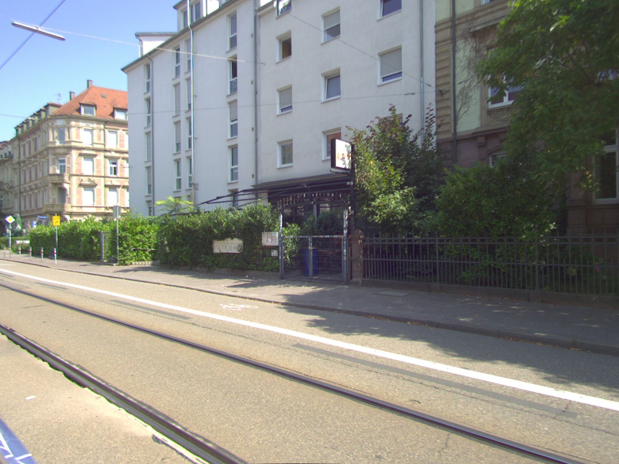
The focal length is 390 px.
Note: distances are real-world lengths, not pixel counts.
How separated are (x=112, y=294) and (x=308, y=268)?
6.19m

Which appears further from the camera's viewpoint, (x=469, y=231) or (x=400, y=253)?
(x=400, y=253)

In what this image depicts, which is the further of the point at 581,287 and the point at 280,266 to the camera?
the point at 280,266

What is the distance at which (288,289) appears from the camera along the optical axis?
11552 millimetres

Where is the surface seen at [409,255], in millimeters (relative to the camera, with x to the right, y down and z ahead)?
(3052, 698, 11924)

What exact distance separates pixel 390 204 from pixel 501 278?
3.45 m

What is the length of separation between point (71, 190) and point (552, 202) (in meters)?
50.1

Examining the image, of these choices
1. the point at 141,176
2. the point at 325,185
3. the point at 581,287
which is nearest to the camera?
the point at 581,287

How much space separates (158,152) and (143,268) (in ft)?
39.8

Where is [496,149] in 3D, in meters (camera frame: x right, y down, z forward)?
(6.87, -2.95, 14.40)

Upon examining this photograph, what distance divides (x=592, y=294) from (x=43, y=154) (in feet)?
183

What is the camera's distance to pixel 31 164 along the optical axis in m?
50.1

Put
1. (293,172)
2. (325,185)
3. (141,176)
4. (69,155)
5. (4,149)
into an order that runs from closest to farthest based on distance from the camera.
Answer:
(325,185) < (293,172) < (141,176) < (69,155) < (4,149)

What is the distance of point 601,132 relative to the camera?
649 cm

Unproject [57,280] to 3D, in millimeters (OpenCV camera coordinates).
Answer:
(-9891, 1849, 14884)

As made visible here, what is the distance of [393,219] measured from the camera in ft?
35.8

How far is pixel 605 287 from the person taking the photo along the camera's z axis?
883cm

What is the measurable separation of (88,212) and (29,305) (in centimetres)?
4299

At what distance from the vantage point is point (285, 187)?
19759 millimetres

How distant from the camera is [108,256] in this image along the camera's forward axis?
22837 millimetres

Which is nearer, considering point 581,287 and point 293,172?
point 581,287

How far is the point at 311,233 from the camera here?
47.1 feet

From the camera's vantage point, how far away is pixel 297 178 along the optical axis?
20.3 m
